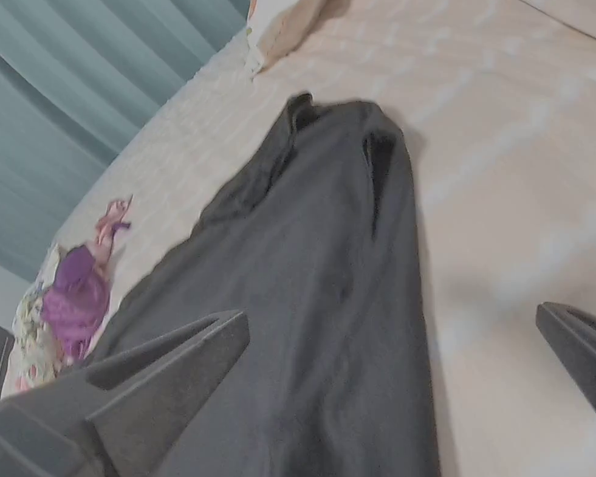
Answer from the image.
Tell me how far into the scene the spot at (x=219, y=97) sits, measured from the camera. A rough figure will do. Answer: I'd estimate 61 centimeters.
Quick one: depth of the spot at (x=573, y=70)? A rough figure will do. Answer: Depth: 13 centimeters.
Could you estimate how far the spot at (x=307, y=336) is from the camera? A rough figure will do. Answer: 19 centimeters from the camera.
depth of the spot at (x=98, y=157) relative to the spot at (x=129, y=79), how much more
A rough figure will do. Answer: 26 centimeters more distance.
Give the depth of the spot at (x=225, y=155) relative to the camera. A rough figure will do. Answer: Roughly 42 centimeters from the viewpoint.
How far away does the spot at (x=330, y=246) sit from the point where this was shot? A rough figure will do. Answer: It's roughly 21 centimeters from the lens.
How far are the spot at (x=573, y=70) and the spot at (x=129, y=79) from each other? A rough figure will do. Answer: The distance is about 174 centimeters.
